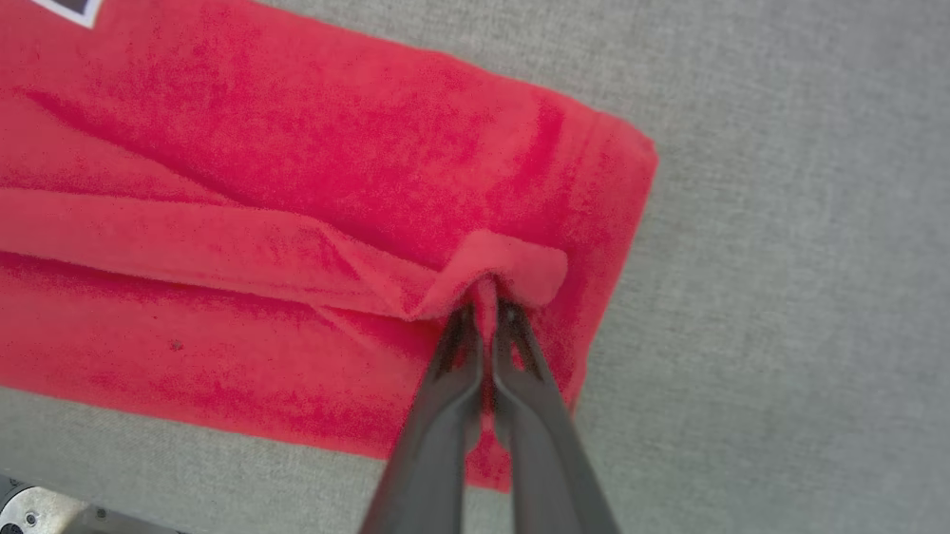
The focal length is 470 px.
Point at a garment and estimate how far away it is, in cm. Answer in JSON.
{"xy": [205, 185], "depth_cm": 12.9}
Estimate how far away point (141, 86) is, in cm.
12.4
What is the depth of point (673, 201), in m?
0.135
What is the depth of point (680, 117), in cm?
13.2
